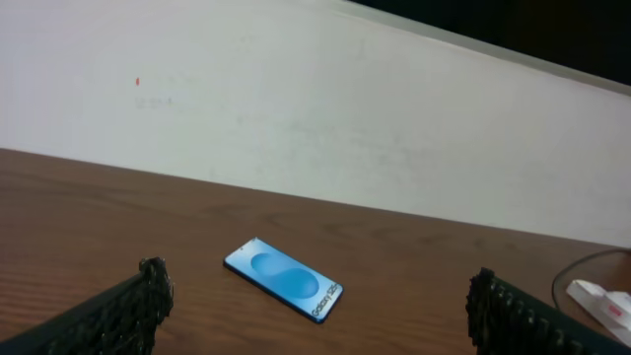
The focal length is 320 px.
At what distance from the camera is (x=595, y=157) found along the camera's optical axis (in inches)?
29.24

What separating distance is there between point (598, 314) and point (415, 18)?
587 mm

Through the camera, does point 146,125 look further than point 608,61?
No

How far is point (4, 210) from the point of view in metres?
0.414

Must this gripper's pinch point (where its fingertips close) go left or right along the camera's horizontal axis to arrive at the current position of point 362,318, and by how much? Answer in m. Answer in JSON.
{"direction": "right", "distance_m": 0.058}

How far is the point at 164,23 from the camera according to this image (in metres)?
0.495

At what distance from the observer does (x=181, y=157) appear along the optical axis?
1.920 ft

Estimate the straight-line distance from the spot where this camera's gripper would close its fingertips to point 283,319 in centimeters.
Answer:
31.0

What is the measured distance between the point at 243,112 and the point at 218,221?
0.639 feet

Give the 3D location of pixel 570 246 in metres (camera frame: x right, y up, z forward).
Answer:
(0.633, -0.171, 0.794)

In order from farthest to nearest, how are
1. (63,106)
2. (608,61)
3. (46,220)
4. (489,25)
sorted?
1. (608,61)
2. (489,25)
3. (63,106)
4. (46,220)

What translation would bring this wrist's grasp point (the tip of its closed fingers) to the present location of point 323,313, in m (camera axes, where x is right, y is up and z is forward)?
(0.008, -0.131, 0.293)

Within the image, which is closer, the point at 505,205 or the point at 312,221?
the point at 312,221

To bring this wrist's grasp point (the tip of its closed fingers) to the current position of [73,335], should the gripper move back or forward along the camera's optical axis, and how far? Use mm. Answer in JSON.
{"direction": "back", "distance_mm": 31}

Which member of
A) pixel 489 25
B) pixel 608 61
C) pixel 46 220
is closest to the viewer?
pixel 46 220

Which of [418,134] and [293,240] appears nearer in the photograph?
[293,240]

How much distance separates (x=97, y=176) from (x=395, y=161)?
54.6 centimetres

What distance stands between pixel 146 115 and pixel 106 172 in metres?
0.122

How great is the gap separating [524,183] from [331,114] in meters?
0.494

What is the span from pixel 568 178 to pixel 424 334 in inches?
24.04

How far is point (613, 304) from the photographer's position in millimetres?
499

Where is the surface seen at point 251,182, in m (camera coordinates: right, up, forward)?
(-0.129, -0.010, 0.626)

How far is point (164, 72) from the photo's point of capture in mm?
524

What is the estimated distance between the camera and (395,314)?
1.404ft

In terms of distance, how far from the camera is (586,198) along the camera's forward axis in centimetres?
79.2

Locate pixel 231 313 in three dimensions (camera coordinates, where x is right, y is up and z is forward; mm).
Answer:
(-99, -154, 363)

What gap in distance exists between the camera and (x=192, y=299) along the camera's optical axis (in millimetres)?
366
